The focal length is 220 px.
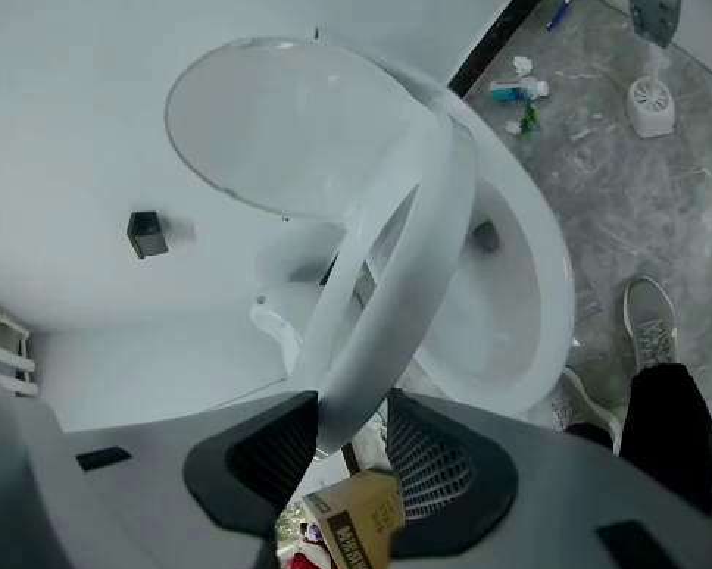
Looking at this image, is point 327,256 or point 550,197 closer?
point 550,197

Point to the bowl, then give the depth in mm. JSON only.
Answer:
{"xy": [528, 300], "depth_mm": 356}

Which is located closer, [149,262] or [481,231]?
[481,231]

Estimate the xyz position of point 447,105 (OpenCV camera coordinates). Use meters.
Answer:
(0.154, -0.298, 0.295)

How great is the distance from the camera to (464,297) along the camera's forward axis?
472mm

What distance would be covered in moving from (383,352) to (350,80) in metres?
0.38

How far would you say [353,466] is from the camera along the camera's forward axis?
4.618 ft

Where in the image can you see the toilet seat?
(396,244)

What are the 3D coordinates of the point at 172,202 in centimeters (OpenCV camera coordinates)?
(-66.9, -30.2, 64.7)

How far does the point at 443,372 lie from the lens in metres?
0.35

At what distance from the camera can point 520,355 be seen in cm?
30.1

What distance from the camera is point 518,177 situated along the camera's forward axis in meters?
0.24

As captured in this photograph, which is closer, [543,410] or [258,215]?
[543,410]

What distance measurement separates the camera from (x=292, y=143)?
13.76 inches

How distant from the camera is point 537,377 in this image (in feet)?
0.71

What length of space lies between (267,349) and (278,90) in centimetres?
169.0

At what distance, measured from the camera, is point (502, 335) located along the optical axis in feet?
1.24

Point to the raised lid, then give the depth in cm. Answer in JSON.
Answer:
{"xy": [265, 125], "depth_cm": 31.1}

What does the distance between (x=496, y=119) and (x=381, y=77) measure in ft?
1.72

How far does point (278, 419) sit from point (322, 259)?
1297mm
